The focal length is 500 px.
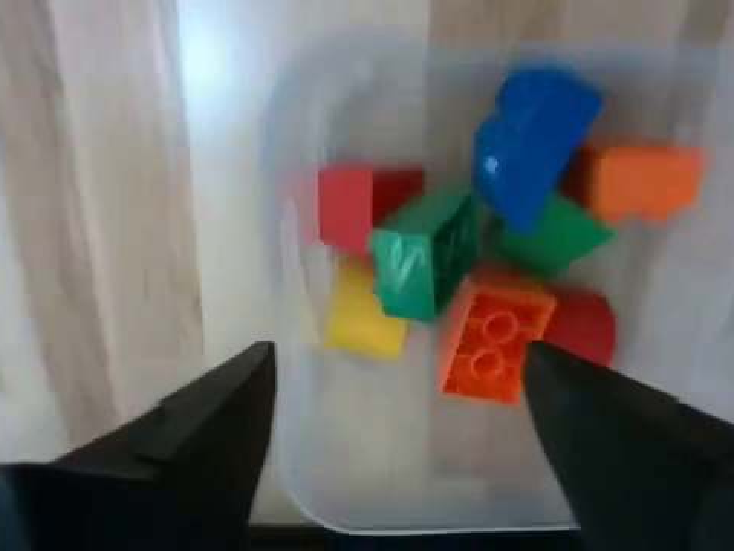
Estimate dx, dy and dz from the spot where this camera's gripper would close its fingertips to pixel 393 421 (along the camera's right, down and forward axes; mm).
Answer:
(6, 49, 126)

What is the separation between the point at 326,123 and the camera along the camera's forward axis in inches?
7.18

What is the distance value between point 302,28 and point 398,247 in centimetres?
8.5

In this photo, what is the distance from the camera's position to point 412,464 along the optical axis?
246mm

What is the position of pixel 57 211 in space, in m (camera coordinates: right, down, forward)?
(-0.121, -0.025, 0.190)

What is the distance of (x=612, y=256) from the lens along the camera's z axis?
0.679 ft

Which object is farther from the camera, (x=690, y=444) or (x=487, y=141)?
(x=487, y=141)

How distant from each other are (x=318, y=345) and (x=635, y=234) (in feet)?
0.458

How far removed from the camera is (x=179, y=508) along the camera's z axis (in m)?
0.061

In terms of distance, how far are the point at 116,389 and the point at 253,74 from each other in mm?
151

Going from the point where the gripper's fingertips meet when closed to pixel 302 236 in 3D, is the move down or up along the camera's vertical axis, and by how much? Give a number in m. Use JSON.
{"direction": "up", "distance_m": 0.036}

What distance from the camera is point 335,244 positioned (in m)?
0.183

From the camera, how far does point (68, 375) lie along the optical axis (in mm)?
217

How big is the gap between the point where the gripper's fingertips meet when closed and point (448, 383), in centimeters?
9.4

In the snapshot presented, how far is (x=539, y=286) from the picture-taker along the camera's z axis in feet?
0.612

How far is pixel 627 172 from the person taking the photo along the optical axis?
6.15 inches

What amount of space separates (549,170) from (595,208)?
0.080 feet

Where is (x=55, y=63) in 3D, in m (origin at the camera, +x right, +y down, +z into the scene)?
(-0.109, -0.074, 0.170)

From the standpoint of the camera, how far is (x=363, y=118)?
0.182 m

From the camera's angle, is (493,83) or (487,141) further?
(493,83)

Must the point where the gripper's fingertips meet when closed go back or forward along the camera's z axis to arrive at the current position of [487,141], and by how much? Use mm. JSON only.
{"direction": "forward", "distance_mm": 45}

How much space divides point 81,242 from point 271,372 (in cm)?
13.8

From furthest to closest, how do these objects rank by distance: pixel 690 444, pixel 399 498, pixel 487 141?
pixel 399 498 → pixel 487 141 → pixel 690 444

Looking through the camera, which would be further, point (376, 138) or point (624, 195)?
point (376, 138)

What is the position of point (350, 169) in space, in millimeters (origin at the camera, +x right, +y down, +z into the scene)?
(-6, -37, 175)

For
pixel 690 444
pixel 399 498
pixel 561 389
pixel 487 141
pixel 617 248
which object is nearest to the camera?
pixel 690 444

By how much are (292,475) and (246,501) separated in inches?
6.74
